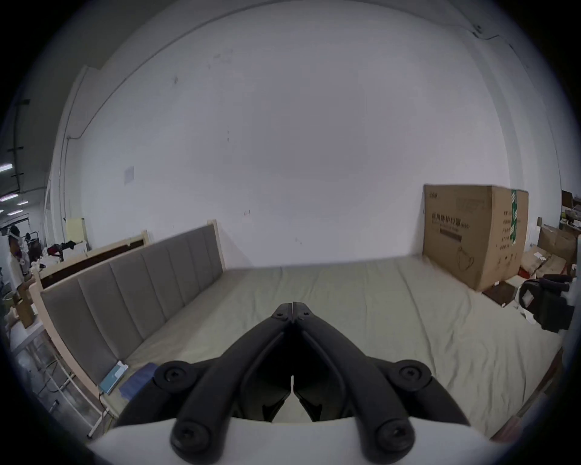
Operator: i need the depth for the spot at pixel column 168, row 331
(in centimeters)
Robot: About 53 centimeters.
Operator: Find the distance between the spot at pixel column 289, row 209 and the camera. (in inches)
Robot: About 44 inches.
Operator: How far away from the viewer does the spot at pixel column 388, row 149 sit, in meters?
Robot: About 0.93 meters.
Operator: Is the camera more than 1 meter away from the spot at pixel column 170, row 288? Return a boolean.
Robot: False
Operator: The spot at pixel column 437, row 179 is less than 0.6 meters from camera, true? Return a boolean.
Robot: False
